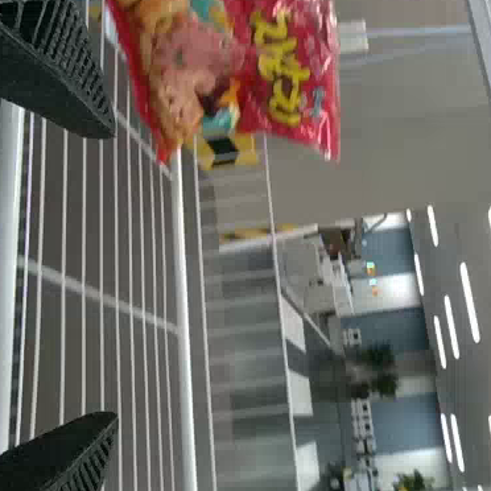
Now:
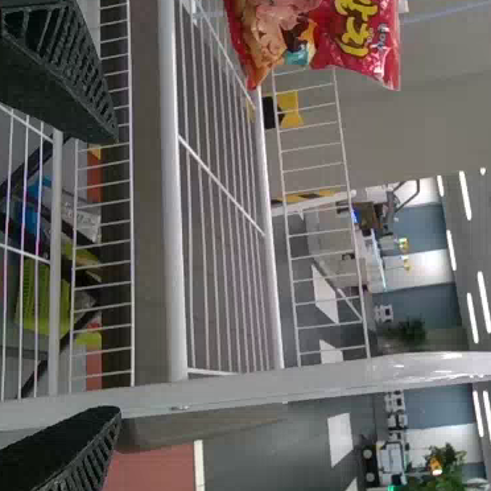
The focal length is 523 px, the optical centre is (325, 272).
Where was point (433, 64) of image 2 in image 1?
[393, 103]
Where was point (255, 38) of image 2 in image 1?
[164, 105]
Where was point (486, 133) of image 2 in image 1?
[448, 172]
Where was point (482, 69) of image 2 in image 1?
[443, 109]
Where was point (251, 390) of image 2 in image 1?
out of view
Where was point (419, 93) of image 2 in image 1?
[379, 132]
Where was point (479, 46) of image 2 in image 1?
[440, 86]
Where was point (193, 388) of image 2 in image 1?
out of view
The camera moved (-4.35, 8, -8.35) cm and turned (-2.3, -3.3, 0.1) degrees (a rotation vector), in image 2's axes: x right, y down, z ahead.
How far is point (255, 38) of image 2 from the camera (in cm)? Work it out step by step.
In image 1: (164, 105)
Lens distortion: small
Corrected for the turn = (164, 105) rotated by (2.3, 3.3, -0.1) degrees = (194, 85)
Shift in x = 194 - 255 = -61 px
Pixels from centre = 194 - 325 = -131 px
Depth = (focal length * move right - pixels from centre * move ahead) / shift = (523 * (-4.35) - (-131) * (-8.35)) / (-61) = (-2275.05 - 1093.85) / (-61) = -3368.9 / (-61) = 55.2 cm
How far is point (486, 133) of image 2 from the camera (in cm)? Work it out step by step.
In image 1: (448, 172)
Lens distortion: small
Corrected for the turn = (448, 172) rotated by (2.3, 3.3, -0.1) degrees = (481, 148)
Shift in y = 148 - 133 = 15 px
Pixels from centre = 148 - 272 = -124 px
Depth = (focal length * move down - pixels from centre * move ahead) / shift = (523 * 8 - (-124) * (-8.35)) / 15 = (4184 - 1035.4) / 15 = 3148.6 / 15 = 209.9 cm
